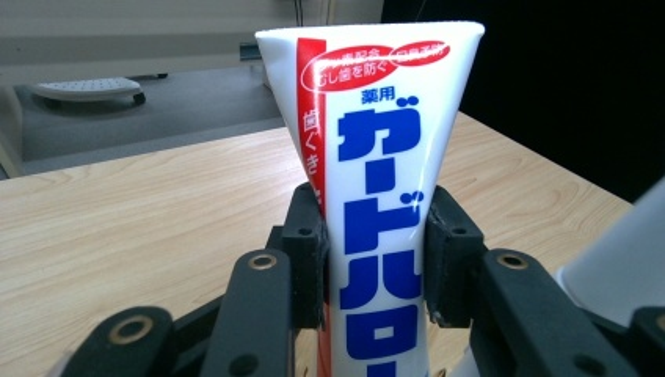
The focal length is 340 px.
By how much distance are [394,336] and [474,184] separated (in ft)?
1.038

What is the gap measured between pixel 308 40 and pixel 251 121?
5.094 feet

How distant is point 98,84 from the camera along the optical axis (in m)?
1.417

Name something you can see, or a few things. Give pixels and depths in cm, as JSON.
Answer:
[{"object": "toothpaste tube", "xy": [385, 157], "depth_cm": 8.2}]

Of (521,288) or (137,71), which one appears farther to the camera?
(137,71)

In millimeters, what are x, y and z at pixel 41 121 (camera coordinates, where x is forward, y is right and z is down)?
(1336, -1154, -265)

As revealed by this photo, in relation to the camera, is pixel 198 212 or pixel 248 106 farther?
pixel 248 106

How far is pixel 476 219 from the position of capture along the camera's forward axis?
32.2 centimetres

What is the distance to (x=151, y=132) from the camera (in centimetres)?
138.1

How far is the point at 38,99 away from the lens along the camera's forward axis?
1.459 metres

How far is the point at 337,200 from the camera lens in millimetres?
83

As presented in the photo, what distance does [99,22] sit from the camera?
97.6 centimetres

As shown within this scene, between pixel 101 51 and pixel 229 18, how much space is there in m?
0.414

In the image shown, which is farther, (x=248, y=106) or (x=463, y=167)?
(x=248, y=106)

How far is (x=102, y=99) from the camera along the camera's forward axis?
1.423 metres

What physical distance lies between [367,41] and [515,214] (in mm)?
313

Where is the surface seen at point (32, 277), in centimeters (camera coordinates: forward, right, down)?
(21.7, -19.3, 5.7)

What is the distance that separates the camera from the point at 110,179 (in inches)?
11.81
